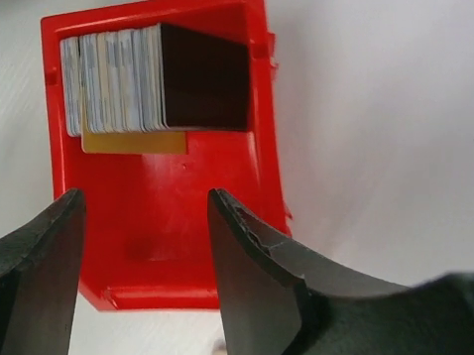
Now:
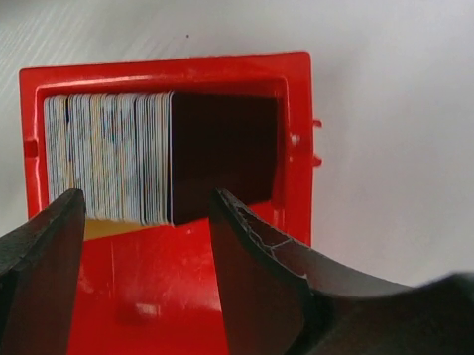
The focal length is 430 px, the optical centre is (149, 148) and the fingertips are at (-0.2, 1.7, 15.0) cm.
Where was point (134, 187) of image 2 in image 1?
[134, 101]
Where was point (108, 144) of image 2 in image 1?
[112, 69]
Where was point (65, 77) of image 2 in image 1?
[76, 21]
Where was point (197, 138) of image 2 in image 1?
[181, 57]
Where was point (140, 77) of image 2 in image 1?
[134, 16]
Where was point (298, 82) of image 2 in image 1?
[254, 3]
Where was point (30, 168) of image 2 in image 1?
[50, 94]
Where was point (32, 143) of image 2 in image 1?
[52, 74]
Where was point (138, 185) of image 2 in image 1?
[137, 100]
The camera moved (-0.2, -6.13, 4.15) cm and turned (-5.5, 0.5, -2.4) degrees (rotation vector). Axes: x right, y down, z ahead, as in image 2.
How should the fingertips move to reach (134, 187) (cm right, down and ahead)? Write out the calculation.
In image 1: (134, 101)
Lens distortion: small
Corrected for the turn = (134, 101) rotated by (5.5, -0.5, 2.4) degrees = (133, 58)
Parallax in y = 58 - 187 = -129 px
Pixels from centre = 58 - 148 = -90 px
Depth = (focal length · move down - pixels from centre · move ahead) / parallax = (430 · (-6.13) - (-90) · 4.15) / (-129) = (-2635.9 - (-373.5)) / (-129) = -2262.4 / (-129) = 17.5 cm
Right of the camera = (x - centre x) · depth / focal length = (134 - 149) · 17.5 / 430 = -0.6 cm
Down from the camera = (y - centre y) · depth / focal length = (187 - 148) · 17.5 / 430 = 1.6 cm
Offset = (right, down, depth) - fingertips = (-0.6, 1.6, 17.5) - (-0.2, 1.7, 15.0) = (-0.4, -0.1, 2.5) cm
If I closed now, would that point be between the fingertips? no
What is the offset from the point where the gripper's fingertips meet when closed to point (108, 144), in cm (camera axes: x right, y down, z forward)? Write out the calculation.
In image 1: (112, 69)
Lens distortion: small
Corrected for the turn = (112, 69) rotated by (5.5, -0.5, 2.4) degrees = (112, 24)
Parallax in y = 24 - 144 = -120 px
Pixels from centre = 24 - 148 = -124 px
Depth = (focal length · move down - pixels from centre · move ahead) / parallax = (430 · (-6.13) - (-124) · 4.15) / (-120) = (-2635.9 - (-514.6)) / (-120) = -2121.3 / (-120) = 17.7 cm
Right of the camera = (x - centre x) · depth / focal length = (108 - 149) · 17.7 / 430 = -1.7 cm
Down from the camera = (y - centre y) · depth / focal length = (144 - 148) · 17.7 / 430 = -0.2 cm
Offset = (right, down, depth) - fingertips = (-1.7, -0.2, 17.7) - (-0.2, 1.7, 15.0) = (-1.5, -1.9, 2.7) cm
If I closed now, would that point be between the fingertips? no
